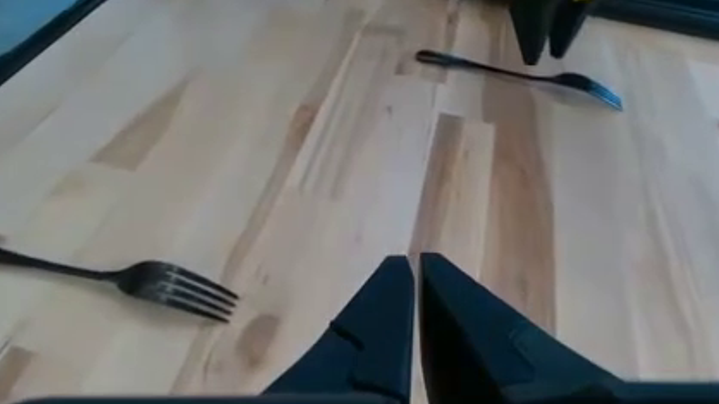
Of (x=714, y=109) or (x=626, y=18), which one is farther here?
(x=626, y=18)

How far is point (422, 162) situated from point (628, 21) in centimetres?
33.7

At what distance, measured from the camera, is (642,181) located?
1.313 feet

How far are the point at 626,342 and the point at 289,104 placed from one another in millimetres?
276

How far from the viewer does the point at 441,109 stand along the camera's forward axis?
0.438 meters

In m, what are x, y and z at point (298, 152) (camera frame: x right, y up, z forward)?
(-0.042, 0.035, 0.388)

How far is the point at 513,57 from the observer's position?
0.502m

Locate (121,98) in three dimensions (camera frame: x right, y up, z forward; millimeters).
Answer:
(-176, 76, 410)

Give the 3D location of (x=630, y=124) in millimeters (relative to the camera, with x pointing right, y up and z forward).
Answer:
(218, 63, 447)

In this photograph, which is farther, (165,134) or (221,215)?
(165,134)

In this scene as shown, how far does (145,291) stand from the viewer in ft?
0.959

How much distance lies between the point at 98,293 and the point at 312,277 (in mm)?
114

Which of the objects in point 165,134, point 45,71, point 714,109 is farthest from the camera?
point 714,109

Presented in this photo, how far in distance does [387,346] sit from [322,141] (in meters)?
0.336

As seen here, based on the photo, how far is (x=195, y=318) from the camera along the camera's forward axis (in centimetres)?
29.3

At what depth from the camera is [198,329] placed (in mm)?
290

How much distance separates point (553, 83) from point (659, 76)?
11.1 centimetres

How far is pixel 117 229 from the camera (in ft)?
1.076

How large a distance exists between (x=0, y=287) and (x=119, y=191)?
0.084 m

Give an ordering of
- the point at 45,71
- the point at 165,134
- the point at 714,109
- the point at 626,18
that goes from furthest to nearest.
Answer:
the point at 626,18, the point at 714,109, the point at 45,71, the point at 165,134

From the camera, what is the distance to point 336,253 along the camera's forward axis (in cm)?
33.1

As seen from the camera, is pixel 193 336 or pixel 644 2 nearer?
pixel 193 336

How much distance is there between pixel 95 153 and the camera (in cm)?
36.8
